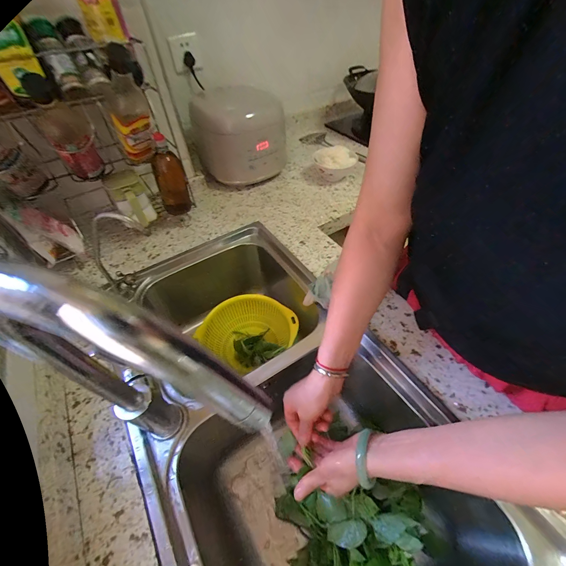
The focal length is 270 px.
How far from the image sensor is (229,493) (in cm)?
49.7

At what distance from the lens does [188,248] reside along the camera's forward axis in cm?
64.1

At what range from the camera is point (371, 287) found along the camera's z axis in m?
0.363

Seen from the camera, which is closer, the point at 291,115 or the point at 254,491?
the point at 254,491

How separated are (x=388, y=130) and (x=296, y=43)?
1047 millimetres

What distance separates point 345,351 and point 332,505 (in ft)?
0.924

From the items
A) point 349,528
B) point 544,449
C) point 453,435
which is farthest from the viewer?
point 349,528

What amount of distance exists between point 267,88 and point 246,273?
2.310 ft

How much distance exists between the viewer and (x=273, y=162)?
787mm

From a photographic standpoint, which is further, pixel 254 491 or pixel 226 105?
pixel 226 105

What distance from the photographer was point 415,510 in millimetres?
454

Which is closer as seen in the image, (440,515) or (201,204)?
(440,515)

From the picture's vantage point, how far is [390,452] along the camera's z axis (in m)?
0.318

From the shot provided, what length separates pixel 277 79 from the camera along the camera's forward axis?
96.5cm

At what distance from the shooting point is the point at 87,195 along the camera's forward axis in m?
0.624

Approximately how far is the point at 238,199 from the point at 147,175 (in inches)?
9.31

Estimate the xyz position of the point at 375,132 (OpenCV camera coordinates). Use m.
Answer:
(0.096, -0.156, 0.280)

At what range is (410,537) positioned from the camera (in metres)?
0.395

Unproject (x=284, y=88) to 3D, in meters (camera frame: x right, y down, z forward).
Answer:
(0.006, -0.728, 1.013)

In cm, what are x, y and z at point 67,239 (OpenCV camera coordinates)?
(-44.8, -9.1, 56.3)

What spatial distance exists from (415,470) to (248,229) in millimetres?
557

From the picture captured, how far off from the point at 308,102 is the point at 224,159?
59.7 cm

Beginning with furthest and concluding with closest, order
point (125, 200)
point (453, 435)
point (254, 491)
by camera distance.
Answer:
point (125, 200) → point (254, 491) → point (453, 435)
